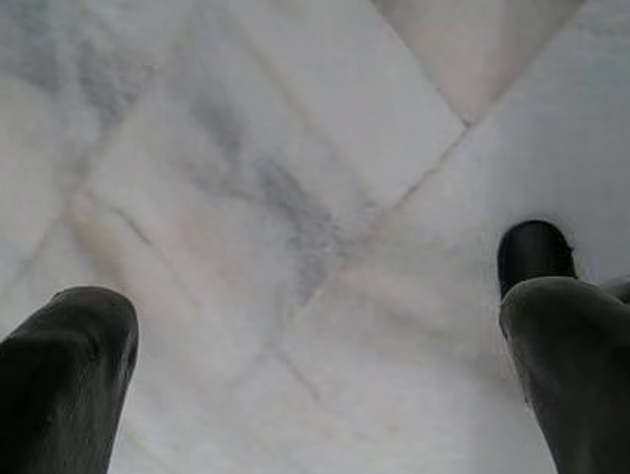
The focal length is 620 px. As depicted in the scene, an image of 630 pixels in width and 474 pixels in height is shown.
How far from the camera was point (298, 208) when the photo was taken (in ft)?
2.108

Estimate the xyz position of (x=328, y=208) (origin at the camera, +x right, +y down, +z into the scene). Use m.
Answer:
(0.014, -0.028, 0.638)

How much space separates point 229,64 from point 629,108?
38.9cm

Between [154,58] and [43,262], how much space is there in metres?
0.264

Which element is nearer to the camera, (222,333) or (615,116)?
(615,116)

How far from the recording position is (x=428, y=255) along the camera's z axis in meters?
0.625

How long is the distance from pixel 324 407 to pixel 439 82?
35.4cm

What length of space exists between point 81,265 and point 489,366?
1.508ft

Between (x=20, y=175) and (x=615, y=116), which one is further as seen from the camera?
(x=20, y=175)

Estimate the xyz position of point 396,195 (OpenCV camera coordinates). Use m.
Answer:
(0.082, -0.041, 0.626)

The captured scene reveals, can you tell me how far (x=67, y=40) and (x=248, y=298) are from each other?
0.344 metres

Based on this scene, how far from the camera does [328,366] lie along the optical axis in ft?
2.124

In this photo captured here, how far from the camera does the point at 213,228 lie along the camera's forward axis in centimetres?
65.9

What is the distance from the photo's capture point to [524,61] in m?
0.603

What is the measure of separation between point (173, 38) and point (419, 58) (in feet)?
0.837

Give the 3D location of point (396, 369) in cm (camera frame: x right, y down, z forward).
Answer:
(8.5, 14.0, 63.7)

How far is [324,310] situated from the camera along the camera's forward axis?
2.115 ft

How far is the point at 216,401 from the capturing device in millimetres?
669

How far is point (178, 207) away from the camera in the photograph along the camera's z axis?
2.177ft

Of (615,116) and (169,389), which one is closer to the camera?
(615,116)

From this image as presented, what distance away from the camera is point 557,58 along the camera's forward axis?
599 millimetres
